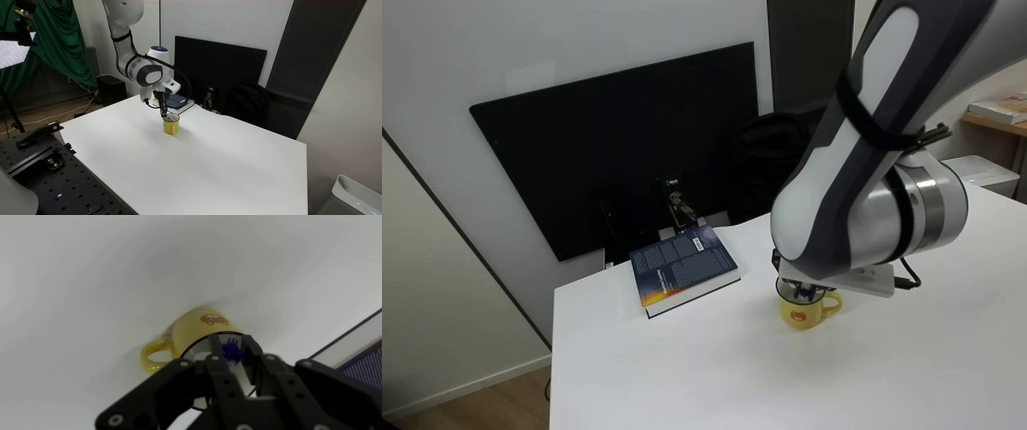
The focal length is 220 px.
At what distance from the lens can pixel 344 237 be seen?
0.282m

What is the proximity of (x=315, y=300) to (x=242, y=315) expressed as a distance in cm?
11.1

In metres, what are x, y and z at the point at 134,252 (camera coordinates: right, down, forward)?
(-0.062, -0.077, 0.237)

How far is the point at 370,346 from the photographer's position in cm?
31.6

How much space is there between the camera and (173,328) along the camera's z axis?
0.279 metres

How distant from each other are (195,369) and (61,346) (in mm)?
209

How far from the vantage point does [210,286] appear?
10.68 inches

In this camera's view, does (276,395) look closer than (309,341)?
Yes

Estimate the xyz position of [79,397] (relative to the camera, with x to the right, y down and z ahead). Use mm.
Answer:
(-151, 99, 295)

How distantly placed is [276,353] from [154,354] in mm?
184

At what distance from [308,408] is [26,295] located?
0.894 ft

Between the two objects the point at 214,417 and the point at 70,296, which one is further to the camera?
the point at 70,296

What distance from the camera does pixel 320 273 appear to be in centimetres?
29.6

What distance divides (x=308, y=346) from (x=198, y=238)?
9.40 inches

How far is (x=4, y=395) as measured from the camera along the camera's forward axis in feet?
0.890

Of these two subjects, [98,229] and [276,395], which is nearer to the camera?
[276,395]

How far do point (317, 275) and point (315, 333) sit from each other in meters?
0.091

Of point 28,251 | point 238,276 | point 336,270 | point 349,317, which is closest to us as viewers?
point 28,251

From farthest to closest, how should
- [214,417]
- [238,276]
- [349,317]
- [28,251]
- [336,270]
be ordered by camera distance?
[349,317] > [336,270] > [238,276] > [28,251] > [214,417]

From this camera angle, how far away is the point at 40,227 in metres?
0.211

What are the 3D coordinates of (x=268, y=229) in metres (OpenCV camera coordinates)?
(0.090, -0.110, 0.258)

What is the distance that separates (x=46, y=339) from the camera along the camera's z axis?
25.5cm

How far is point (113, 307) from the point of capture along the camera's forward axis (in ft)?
0.840
